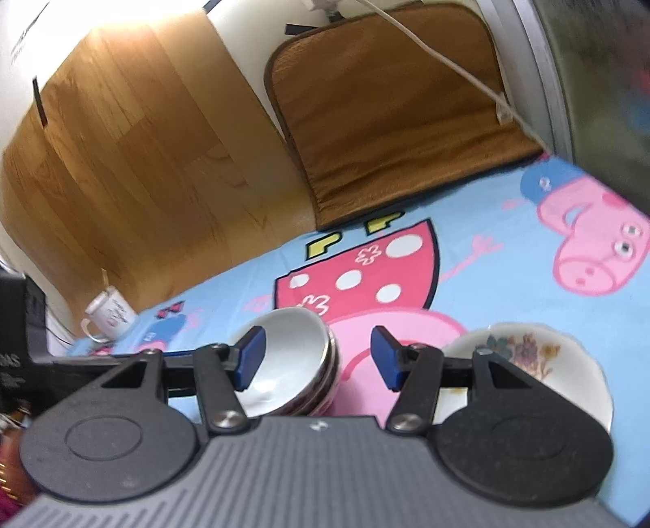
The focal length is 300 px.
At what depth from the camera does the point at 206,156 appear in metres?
0.471

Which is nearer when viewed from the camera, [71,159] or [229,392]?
[229,392]

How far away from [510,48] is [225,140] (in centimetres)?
50.9

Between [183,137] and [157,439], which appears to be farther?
[183,137]

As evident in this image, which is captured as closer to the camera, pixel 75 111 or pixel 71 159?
pixel 75 111

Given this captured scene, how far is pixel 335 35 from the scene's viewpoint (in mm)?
350

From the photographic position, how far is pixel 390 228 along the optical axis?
36.3cm

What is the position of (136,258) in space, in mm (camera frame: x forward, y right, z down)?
(582, -394, -3)

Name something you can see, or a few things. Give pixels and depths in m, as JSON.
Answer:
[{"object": "cloth", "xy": [507, 293], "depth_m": 0.197}, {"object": "white enamel mug", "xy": [111, 317], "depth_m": 0.500}]

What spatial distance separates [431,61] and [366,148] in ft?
0.594

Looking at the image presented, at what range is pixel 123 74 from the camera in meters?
0.371

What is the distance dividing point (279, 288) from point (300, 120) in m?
0.255

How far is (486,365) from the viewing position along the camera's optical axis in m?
0.076

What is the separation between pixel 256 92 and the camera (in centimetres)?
41.6

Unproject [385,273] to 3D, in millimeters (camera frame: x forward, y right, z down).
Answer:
(293, 69, 13)

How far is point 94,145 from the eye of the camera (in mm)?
440

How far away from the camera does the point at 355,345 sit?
0.784ft

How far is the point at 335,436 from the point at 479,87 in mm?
527
